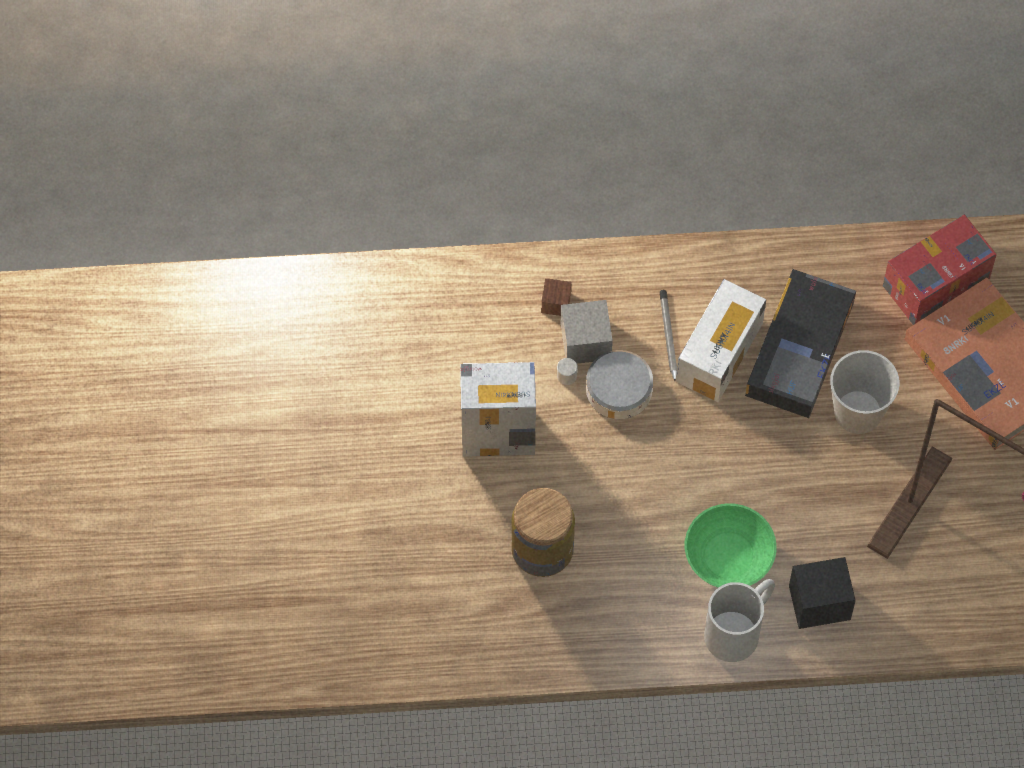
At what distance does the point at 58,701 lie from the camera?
447.2cm

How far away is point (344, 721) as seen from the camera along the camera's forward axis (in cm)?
518.9

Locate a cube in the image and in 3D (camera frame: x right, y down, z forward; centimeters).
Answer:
[586,330], at (9.5, -6.8, 461.4)

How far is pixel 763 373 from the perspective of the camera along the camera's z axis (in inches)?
181.55

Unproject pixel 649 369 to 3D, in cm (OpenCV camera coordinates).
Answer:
(17.5, -1.8, 462.0)

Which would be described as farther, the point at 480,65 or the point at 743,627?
the point at 480,65

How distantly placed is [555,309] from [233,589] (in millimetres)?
554

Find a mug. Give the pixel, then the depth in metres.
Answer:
(736, 619), 4.513 metres

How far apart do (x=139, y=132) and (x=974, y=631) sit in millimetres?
1323

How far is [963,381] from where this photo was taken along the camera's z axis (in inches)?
181.76

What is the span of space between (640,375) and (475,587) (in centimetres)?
34.7

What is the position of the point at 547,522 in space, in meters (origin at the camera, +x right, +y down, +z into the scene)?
(0.043, 0.170, 4.443)

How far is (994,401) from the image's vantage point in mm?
4605

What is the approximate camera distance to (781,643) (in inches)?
177.34

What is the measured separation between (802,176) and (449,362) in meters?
0.754

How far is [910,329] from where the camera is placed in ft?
15.244

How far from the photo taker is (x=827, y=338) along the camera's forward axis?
15.195 ft
